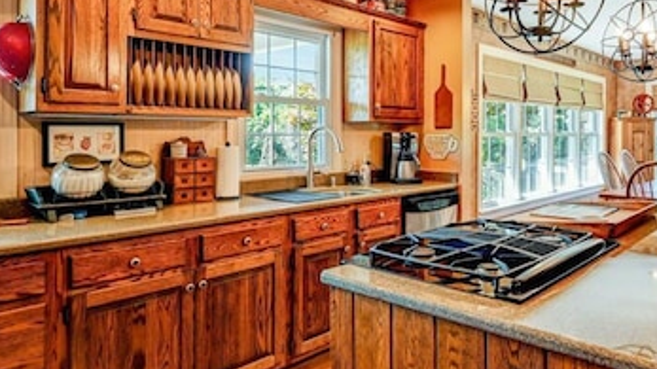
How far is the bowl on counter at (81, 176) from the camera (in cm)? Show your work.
Opposite edges: (50, 176), (106, 176)
True size ≈ 24.9 cm
Apparent size = 106 - 50 = 56 px
Focal length ≈ 530 px
Distance from the camera = focal length * true size / apparent size = 530 * 24.9 / 56 = 235.7 cm
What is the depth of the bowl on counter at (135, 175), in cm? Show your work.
Opposite edges: (106, 173), (158, 173)
True size ≈ 25.1 cm
Apparent size = 158 - 106 = 52 px
Distance from the camera = focal length * true size / apparent size = 530 * 25.1 / 52 = 255.8 cm
